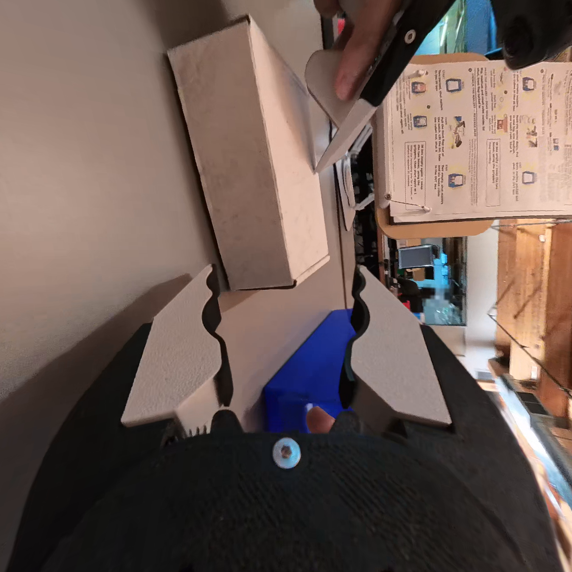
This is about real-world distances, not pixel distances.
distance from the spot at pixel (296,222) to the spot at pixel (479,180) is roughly 0.490 m
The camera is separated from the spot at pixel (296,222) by 0.179 m.
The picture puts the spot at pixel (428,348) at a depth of 0.079 m.
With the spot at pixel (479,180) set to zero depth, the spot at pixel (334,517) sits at -0.423 m.
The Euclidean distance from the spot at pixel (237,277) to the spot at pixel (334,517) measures 0.151 m.
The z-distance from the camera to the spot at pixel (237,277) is 0.179 m.
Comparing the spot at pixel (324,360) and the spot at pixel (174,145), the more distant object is the spot at pixel (324,360).
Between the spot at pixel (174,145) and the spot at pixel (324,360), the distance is 0.226 m.
